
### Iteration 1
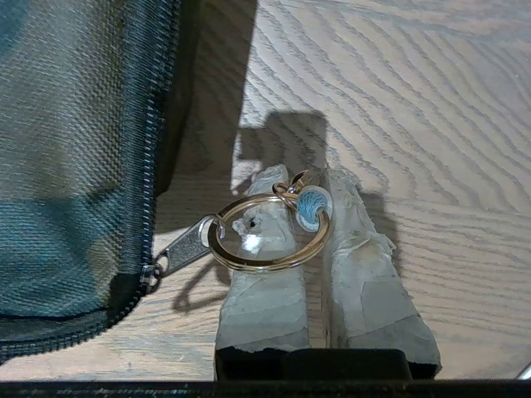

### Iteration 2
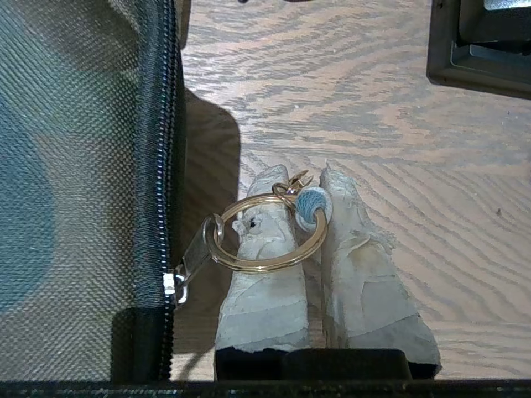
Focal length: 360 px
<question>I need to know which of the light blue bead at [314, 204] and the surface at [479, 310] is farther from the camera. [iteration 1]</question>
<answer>the surface at [479, 310]</answer>
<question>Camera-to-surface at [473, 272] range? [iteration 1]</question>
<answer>312 millimetres</answer>
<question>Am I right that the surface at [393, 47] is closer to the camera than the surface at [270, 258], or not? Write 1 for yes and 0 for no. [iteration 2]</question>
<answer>0</answer>
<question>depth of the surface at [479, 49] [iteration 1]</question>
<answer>277 millimetres</answer>
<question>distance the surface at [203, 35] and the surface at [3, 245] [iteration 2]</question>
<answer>239 millimetres</answer>
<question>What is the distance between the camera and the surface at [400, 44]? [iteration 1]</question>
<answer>268 millimetres</answer>
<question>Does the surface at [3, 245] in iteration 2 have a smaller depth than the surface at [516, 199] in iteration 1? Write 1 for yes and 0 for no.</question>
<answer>1</answer>
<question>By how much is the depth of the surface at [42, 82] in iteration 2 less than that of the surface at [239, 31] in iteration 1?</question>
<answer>153 millimetres</answer>
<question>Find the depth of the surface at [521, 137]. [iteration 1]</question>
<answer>294 millimetres</answer>
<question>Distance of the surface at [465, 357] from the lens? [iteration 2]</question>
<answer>298 millimetres</answer>
